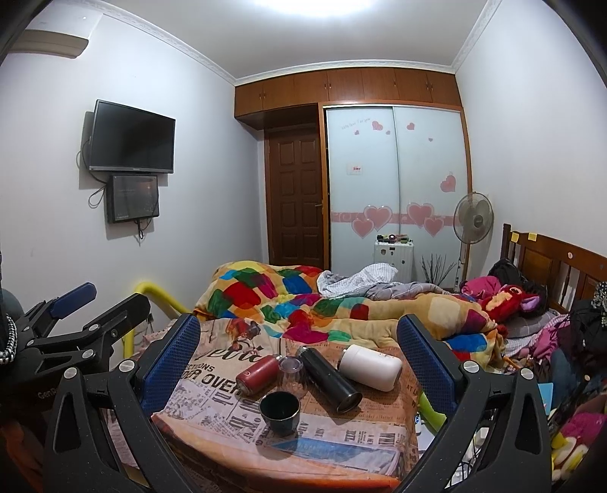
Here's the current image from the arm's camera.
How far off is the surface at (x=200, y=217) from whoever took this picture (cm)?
Around 201 centimeters.
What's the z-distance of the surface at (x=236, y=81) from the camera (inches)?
Around 88 inches.
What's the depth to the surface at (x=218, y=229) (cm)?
Around 229 centimeters.
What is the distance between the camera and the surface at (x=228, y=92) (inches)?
Around 86 inches.
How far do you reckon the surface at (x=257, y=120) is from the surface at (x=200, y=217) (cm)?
Around 149 centimeters.
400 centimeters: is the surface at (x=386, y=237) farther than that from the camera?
No.
